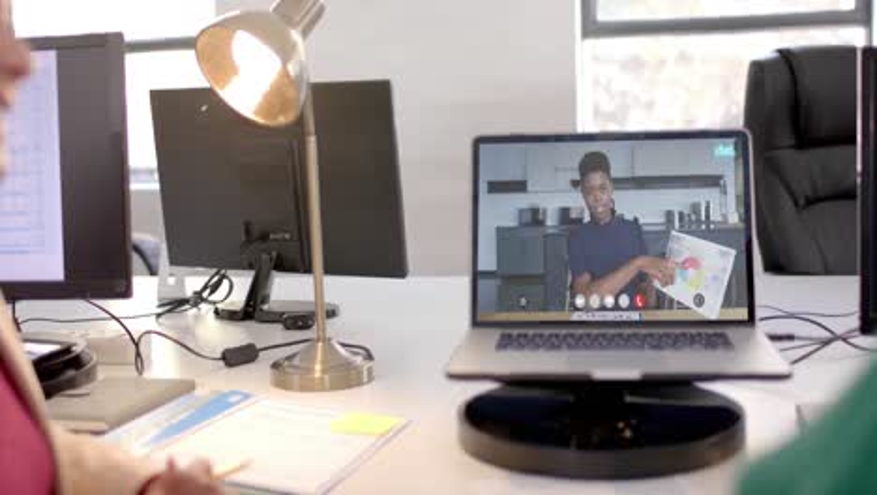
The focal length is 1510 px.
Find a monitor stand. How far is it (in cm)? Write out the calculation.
Position in the image: (602, 428)
Opposite edges: (460, 428), (741, 428)
Size in the image = 741 - 460 = 281 px
Actual size ~ 33.6 cm
Distance from the camera = focal length * actual size / size in the image = 1510 * 33.6 / 281 = 180.6 cm
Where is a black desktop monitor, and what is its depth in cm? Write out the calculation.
Position in the image: (268, 182)
Opposite edges: (160, 171), (400, 194)
Size in the image = sqrt((400 - 160)**2 + (194 - 171)**2) = 241 px
Actual size ~ 41.2 cm
Distance from the camera = focal length * actual size / size in the image = 1510 * 41.2 / 241 = 258.1 cm
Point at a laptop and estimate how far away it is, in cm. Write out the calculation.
Position in the image: (615, 261)
Opposite edges: (473, 257), (750, 261)
Size in the image = sqrt((750 - 473)**2 + (261 - 257)**2) = 277 px
Actual size ~ 36.3 cm
Distance from the camera = focal length * actual size / size in the image = 1510 * 36.3 / 277 = 197.9 cm
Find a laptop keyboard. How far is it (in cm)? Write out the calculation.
Position in the image: (613, 342)
Opposite edges: (497, 342), (733, 345)
Size in the image = sqrt((733 - 497)**2 + (345 - 342)**2) = 236 px
Actual size ~ 29.9 cm
Distance from the camera = focal length * actual size / size in the image = 1510 * 29.9 / 236 = 191.3 cm
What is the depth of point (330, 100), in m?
2.478
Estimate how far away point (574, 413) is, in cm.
185.5
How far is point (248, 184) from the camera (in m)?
2.605
